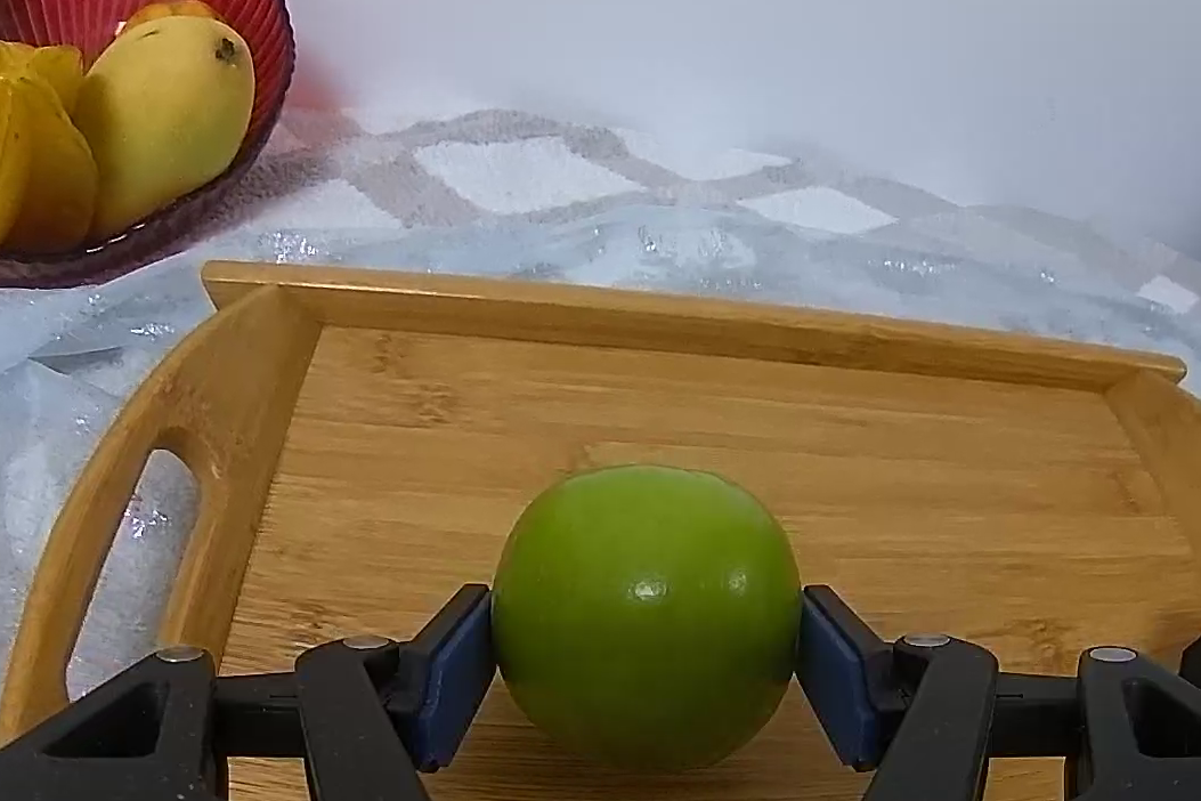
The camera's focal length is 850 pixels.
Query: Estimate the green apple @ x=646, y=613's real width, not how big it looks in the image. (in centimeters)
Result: approximately 5.0 cm
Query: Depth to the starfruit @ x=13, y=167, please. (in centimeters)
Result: approximately 23.8 cm
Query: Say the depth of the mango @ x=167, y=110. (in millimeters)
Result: approximately 277 mm
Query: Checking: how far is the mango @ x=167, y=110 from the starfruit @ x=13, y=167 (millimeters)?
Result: approximately 66 mm
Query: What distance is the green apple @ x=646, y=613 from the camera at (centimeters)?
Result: approximately 12.4 cm
